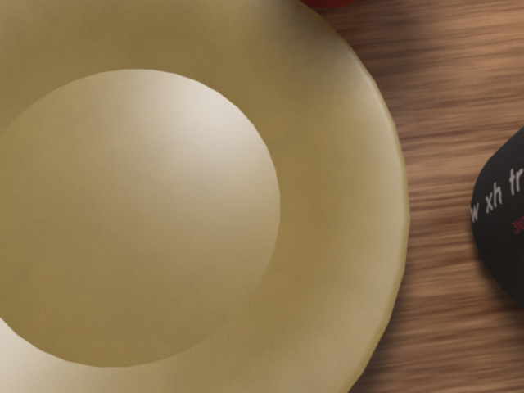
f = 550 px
Estimate the distance from the camera to point (234, 186). In inches, please. 8.5 in.
camera to point (322, 390) distance pls
In inches, please. 7.0 in.
If I'm looking through this camera, how far away is point (110, 131)? In inches, please. 8.8 in.
How far back from the lens is point (62, 151)? In inches, please. 8.7 in.
Between point (263, 209) and point (110, 131), what's the distance? In inches, please. 2.8 in.
How far is point (40, 228) from me, looking through this camera? In inches, please. 8.3 in.
What distance is there between point (309, 70) and point (234, 186)? In inches, please. 2.2 in.
